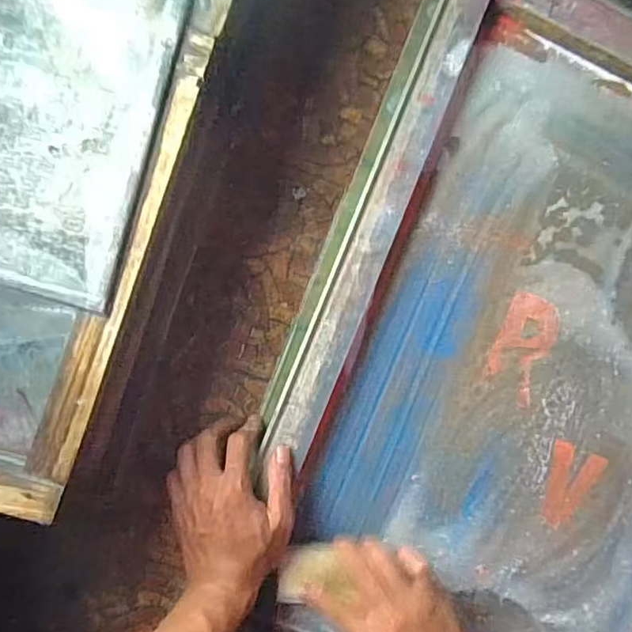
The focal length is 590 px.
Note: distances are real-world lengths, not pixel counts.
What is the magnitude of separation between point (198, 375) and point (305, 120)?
0.258m

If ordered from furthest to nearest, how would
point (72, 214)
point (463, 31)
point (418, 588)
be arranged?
point (463, 31) > point (418, 588) > point (72, 214)

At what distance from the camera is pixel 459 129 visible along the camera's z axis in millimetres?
557

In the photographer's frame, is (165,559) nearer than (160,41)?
No

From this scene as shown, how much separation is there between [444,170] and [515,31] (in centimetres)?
14.0

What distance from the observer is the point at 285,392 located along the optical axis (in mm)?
521

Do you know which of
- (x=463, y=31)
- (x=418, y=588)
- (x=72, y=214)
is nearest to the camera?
(x=72, y=214)

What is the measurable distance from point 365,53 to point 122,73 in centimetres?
25.2

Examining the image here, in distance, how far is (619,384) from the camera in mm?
552

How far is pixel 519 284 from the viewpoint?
1.820ft

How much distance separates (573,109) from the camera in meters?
0.559

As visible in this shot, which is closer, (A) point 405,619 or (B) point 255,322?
(A) point 405,619

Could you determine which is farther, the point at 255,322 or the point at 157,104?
the point at 255,322

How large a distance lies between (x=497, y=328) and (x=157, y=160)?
32.8 cm

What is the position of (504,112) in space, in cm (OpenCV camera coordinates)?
(17.7, -18.4, 55.8)

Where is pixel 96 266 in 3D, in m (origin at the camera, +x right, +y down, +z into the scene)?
(-0.145, -0.030, 0.421)

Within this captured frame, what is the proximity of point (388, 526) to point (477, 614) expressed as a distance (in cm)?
12.5

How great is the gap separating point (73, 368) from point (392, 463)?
0.947ft

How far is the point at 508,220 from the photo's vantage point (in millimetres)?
557

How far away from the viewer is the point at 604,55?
1.770 feet

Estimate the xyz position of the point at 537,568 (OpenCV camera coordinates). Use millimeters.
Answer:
(221, 251, 546)

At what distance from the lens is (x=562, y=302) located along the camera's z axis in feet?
1.824

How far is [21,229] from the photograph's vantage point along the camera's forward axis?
419 mm
